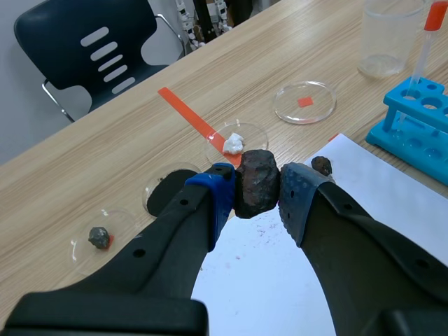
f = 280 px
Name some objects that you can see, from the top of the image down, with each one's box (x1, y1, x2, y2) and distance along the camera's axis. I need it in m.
1. black chair: [15, 0, 186, 122], 0.984 m
2. clear plastic cup: [358, 0, 424, 77], 0.369 m
3. blue test tube rack: [366, 78, 448, 186], 0.326 m
4. clear glass dish: [274, 81, 336, 124], 0.419 m
5. red tape strip: [158, 88, 241, 167], 0.414 m
6. clear glass dish: [205, 120, 269, 164], 0.400 m
7. white chunk: [223, 133, 244, 155], 0.382 m
8. white paper sheet: [192, 134, 448, 336], 0.279 m
9. black powder: [146, 169, 197, 217], 0.377 m
10. clear glass dish: [69, 209, 140, 276], 0.340 m
11. gray rock: [88, 227, 110, 249], 0.332 m

